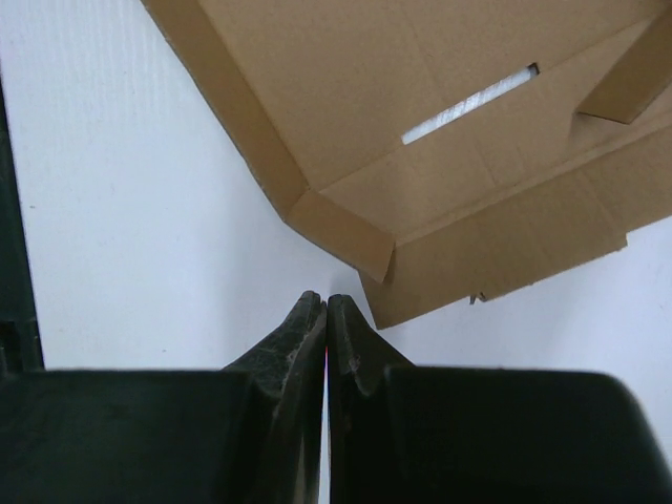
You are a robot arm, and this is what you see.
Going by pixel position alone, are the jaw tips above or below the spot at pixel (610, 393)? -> above
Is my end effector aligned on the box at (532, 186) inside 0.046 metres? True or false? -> false
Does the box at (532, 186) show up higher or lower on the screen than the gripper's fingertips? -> higher
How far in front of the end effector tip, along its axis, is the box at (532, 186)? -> around 0.034 metres
